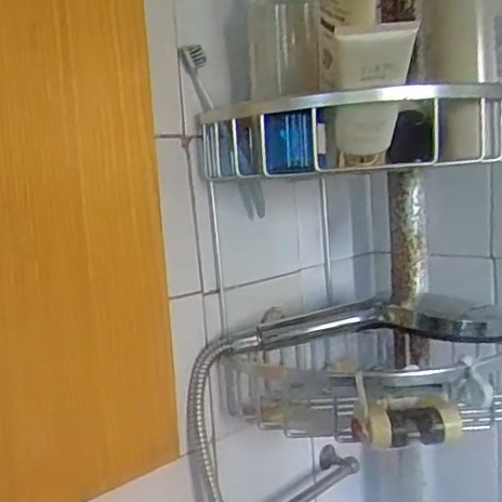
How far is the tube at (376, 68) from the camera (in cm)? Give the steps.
Edges: (375, 24), (375, 154)
True span: about 10.5 cm
Span in pixels = 154 - 24 = 130 px
Focal length: about 610 px
Distance from the camera = focal length * true span / span in pixels = 610 * 10.5 / 130 = 49.3 cm
